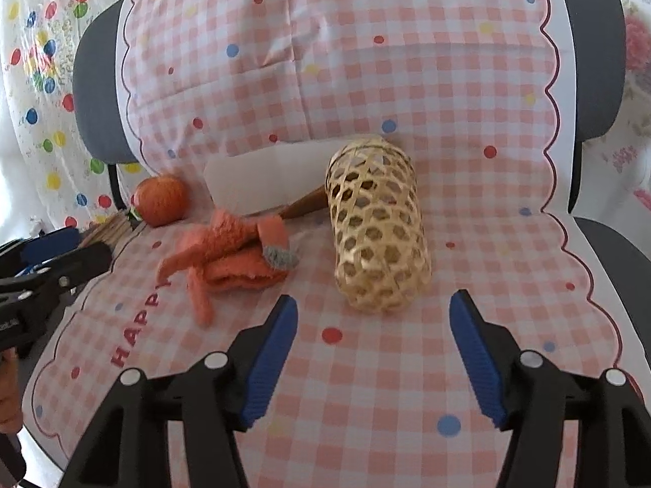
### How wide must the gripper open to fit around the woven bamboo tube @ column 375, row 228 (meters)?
Somewhere near 0.065 m.

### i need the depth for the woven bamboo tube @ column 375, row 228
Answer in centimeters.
Approximately 20.7 cm.

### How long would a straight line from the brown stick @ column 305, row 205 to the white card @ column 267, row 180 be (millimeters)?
Close to 56 mm.

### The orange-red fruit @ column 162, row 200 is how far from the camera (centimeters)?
Close to 34.1 cm.

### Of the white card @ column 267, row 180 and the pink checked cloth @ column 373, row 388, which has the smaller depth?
Pretty sure it's the pink checked cloth.

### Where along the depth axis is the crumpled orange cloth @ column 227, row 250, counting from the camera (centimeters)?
The crumpled orange cloth @ column 227, row 250 sits about 24.3 cm away.

